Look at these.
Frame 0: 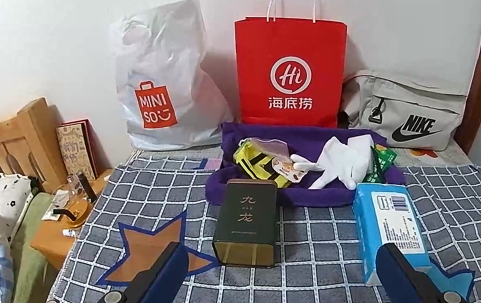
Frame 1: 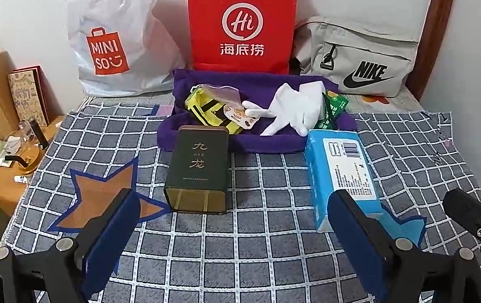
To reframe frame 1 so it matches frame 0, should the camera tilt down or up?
up
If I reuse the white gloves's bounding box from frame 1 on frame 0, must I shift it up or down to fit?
down
